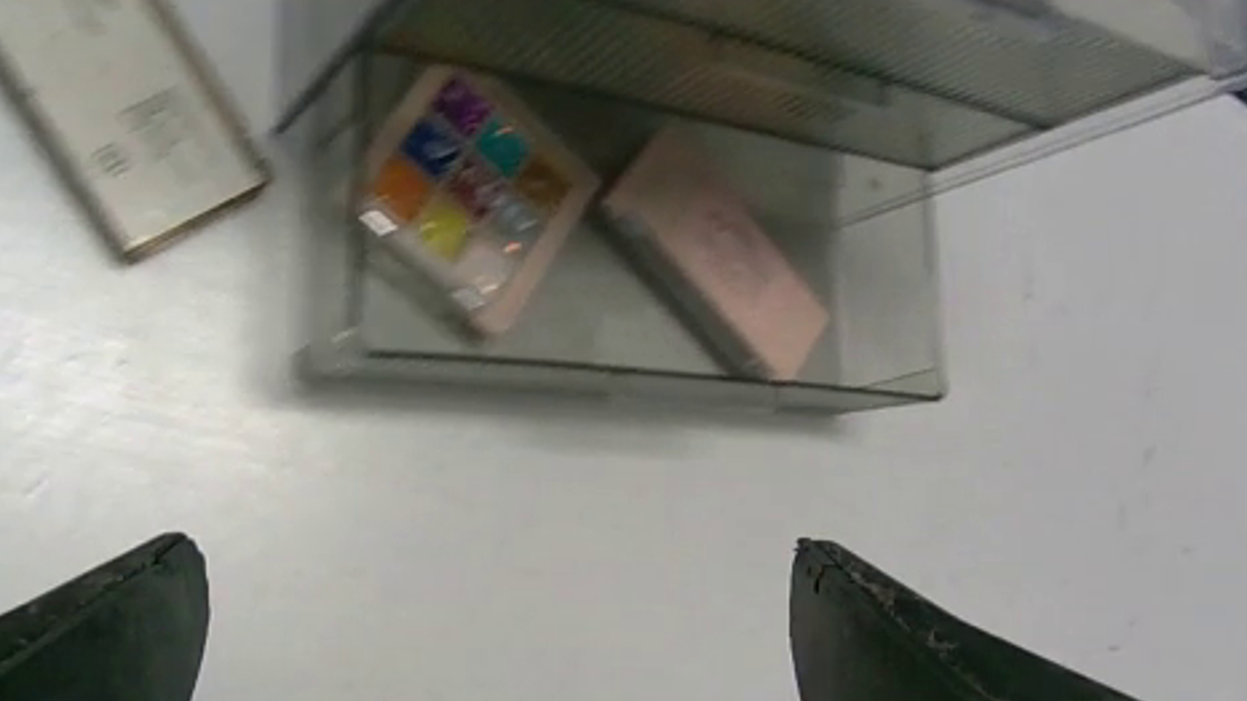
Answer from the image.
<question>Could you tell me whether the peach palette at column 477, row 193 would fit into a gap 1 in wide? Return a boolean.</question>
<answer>False</answer>
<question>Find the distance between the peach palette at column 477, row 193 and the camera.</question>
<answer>Depth: 34.9 cm.</answer>
